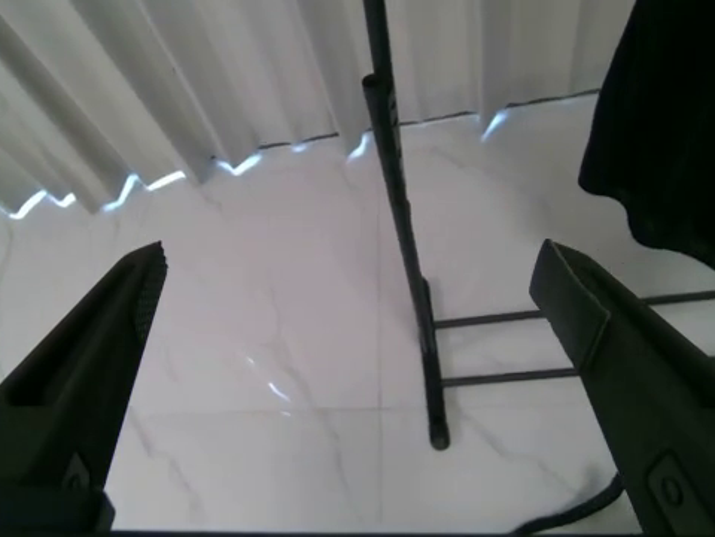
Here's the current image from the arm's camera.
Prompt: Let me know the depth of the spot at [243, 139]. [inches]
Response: I'd estimate 60.5 inches.

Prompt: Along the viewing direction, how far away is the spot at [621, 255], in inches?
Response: It's roughly 47.3 inches from the lens.

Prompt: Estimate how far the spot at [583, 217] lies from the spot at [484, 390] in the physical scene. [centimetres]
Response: approx 53.2 centimetres

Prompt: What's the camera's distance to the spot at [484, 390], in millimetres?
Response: Looks like 1077 millimetres.

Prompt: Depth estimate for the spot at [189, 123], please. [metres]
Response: It's about 1.447 metres away.

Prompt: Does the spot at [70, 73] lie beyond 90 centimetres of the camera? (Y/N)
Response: Y.

